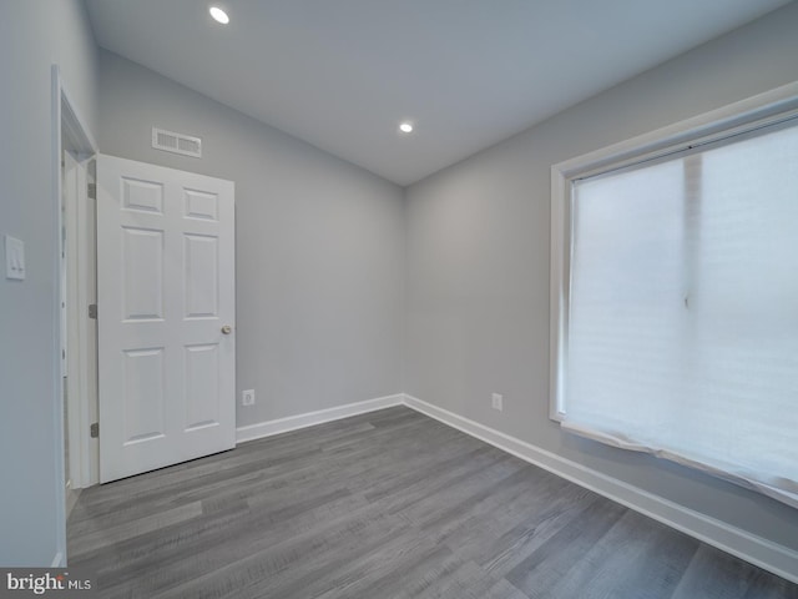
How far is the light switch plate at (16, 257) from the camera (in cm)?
104.2
